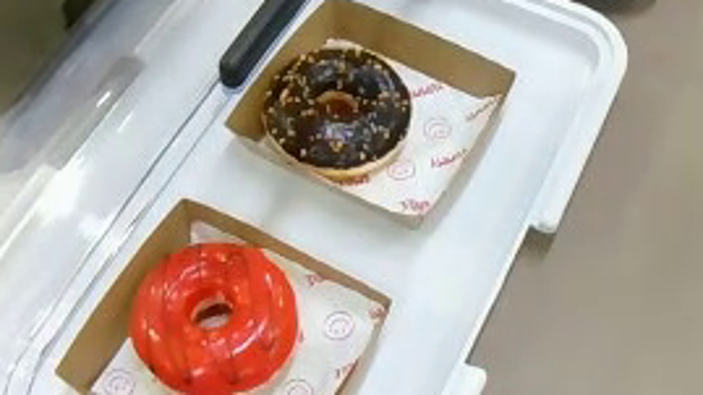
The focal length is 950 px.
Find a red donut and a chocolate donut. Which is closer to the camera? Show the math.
Red donut: at (215, 312), depth ≈ 50.5 cm
Chocolate donut: at (335, 108), depth ≈ 58.6 cm
Comparison: 50.5 < 58.6
Answer: red donut
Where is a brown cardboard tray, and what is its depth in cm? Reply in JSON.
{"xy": [458, 69], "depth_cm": 62.7}
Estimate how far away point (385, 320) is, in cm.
53.2
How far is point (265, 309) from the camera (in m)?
0.499
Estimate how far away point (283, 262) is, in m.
0.533
